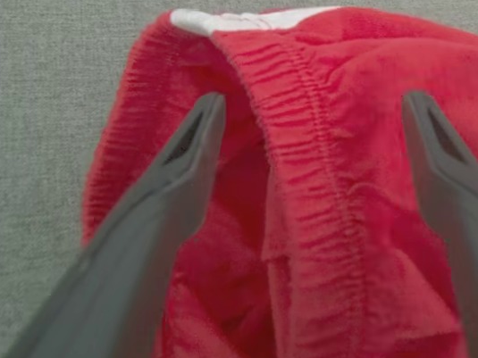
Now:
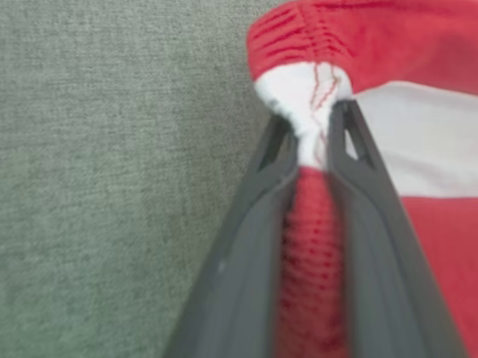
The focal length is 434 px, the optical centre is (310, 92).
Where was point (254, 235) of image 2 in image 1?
on the gripper
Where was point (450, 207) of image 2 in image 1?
out of view
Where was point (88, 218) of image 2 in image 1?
out of view
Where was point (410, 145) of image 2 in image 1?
out of view
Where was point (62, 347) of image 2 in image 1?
out of view
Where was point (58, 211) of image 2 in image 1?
out of view
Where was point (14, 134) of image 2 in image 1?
out of view
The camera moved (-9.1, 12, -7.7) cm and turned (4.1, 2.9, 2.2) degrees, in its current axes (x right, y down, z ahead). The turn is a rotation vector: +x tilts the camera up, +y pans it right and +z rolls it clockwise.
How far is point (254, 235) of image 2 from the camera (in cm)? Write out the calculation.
Same point in image 1: it moves with the camera, so can't triangulate
Depth by eye ≈ 6.8 cm
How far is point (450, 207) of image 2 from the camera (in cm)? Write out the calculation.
Same point in image 1: out of view, so can't triangulate
Depth by eye ≈ 15.1 cm
